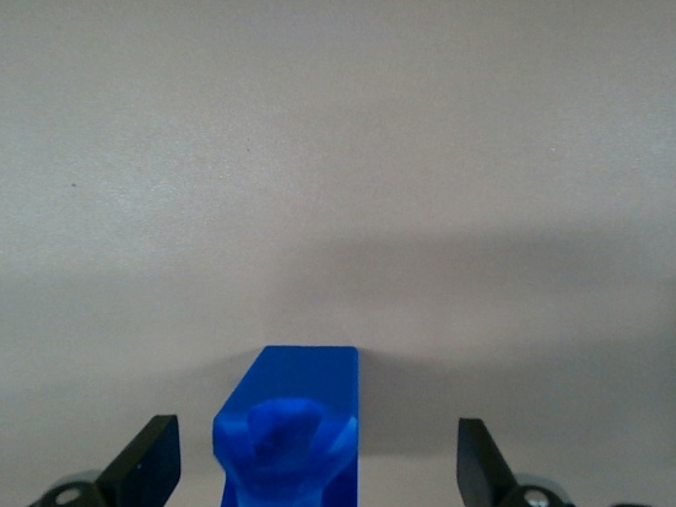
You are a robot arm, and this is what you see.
Which of the point at (36,332) or the point at (347,489) is the shorter distance from the camera? -> The point at (347,489)
The point at (540,284) to the point at (373,108), how far? -> About 11.1 cm
From the camera, how far is the point at (540,284)? -> About 21.5 cm
Guess how far the point at (610,225) is from the lens. -> About 21.2 cm
Tell me how far into the scene the point at (140,298) sits, measured from the camera. -> About 22.3 cm
If I'm looking through this camera, how far away is the point at (204,206)? -> About 21.8 cm
How far is the point at (347,489) from the point at (36,332)? -> About 17.1 cm
